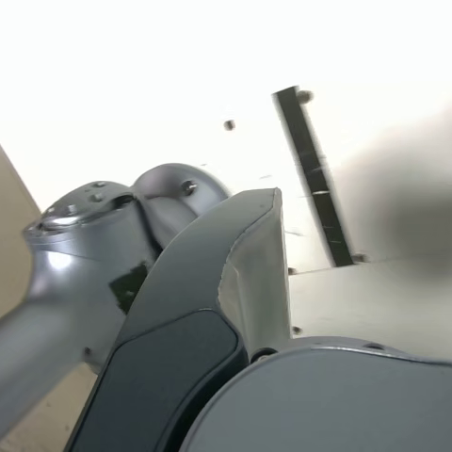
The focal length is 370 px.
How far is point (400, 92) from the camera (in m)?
0.243
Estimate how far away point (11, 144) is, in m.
0.351
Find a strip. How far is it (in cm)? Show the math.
Pixel: (314, 179)
Endpoints: (284, 90), (345, 265)
Apparent size = sqrt((345 - 284)**2 + (265 - 90)**2) = 185 px
Real size ~ 14.9 cm
Depth = focal length * real size / apparent size = 370 * 14.9 / 185 = 29.8 cm
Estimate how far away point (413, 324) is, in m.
0.320
